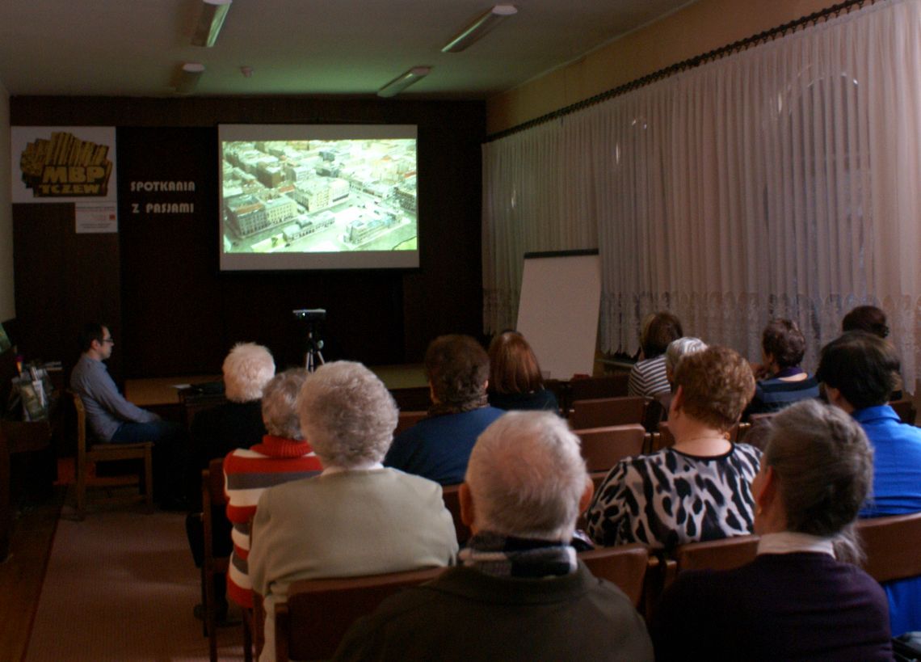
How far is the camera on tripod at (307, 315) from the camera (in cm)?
830.5
